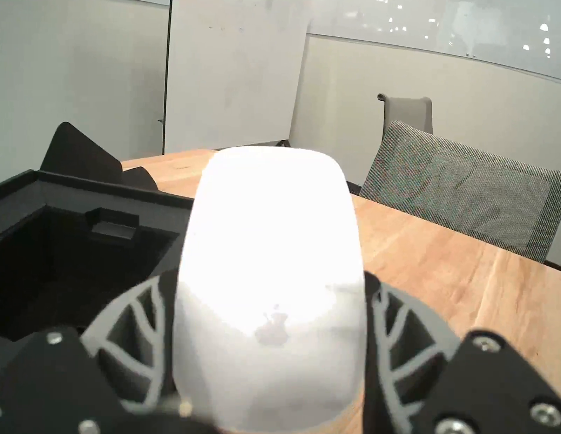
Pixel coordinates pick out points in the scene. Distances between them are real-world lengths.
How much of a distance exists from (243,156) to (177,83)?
1.96 m

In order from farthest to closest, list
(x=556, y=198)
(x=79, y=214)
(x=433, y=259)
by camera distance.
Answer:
(x=556, y=198), (x=433, y=259), (x=79, y=214)

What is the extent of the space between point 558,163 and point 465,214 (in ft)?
5.49

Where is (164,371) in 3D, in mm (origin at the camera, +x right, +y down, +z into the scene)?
(-25, 35, 74)

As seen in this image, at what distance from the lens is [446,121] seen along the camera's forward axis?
2.21 meters

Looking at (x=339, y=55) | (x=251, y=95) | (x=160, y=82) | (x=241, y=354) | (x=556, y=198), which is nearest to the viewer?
(x=241, y=354)

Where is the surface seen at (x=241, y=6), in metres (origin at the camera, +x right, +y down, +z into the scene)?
(-0.236, -1.303, 1.945)

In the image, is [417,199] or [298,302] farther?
[417,199]

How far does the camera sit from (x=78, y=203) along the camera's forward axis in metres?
0.29

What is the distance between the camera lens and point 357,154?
2674mm

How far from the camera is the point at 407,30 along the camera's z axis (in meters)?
2.19

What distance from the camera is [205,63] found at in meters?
1.93

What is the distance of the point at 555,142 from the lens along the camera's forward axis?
183.6cm

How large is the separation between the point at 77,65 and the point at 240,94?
1022mm

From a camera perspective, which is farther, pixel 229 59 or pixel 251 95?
pixel 251 95

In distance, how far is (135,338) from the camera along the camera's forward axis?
0.09m

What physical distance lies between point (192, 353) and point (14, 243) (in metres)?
0.23

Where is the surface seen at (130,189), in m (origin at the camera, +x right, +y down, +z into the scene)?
(-0.142, -0.025, 0.313)

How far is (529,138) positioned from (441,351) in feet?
7.97

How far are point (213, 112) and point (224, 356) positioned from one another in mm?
2208

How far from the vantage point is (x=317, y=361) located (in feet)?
0.32

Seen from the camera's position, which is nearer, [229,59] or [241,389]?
[241,389]

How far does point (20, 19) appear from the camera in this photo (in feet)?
4.29
